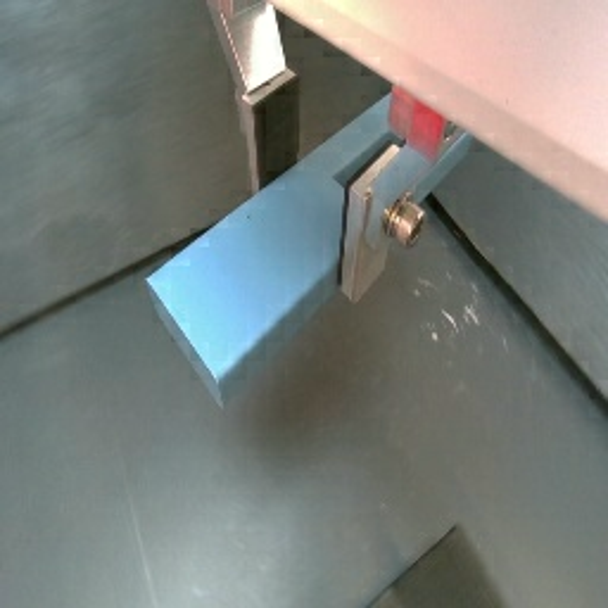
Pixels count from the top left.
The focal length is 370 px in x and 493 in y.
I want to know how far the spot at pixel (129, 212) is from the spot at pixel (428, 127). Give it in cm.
21 cm

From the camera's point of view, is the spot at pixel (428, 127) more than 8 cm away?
yes

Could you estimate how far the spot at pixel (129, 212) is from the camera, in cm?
25 cm

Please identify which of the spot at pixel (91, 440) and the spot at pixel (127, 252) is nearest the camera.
the spot at pixel (91, 440)

